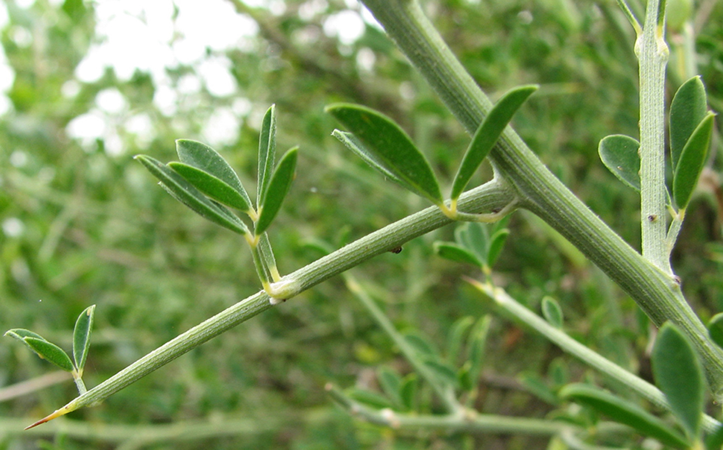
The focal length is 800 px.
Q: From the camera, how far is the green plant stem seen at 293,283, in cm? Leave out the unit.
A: 9.9
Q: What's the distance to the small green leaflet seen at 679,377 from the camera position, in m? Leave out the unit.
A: 0.082
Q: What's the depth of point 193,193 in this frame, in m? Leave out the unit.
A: 0.102
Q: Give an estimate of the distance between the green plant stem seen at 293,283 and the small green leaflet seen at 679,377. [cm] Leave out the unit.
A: 4.5
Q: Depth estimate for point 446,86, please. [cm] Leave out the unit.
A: 9.3
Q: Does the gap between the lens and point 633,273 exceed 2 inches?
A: Yes
